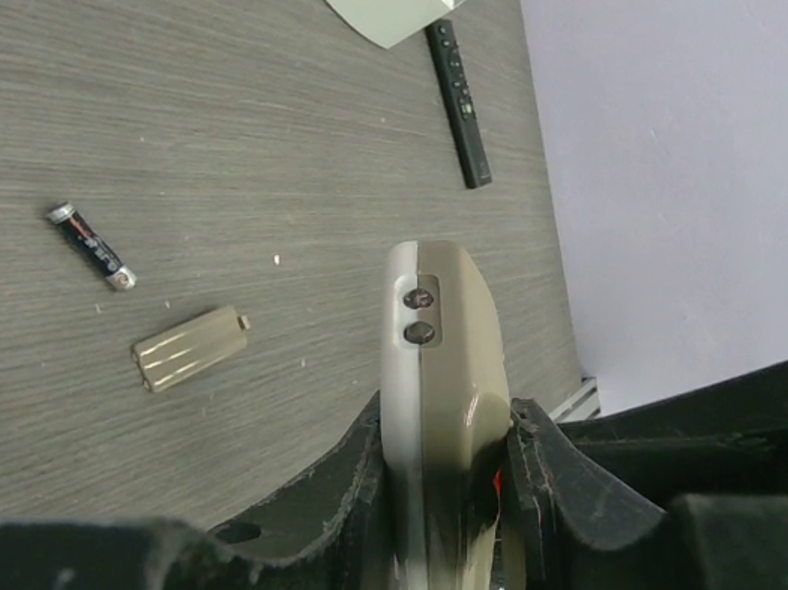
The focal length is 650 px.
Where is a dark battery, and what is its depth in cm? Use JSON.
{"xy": [71, 225], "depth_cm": 25.9}
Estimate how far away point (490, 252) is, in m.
0.64
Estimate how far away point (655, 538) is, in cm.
4.1
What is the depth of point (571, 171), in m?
0.85
